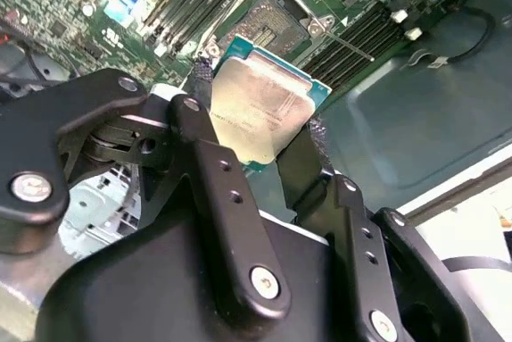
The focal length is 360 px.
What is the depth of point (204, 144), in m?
0.090
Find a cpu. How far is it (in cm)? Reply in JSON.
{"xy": [260, 108], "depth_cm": 14.3}
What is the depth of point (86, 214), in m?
0.306
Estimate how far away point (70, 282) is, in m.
0.054
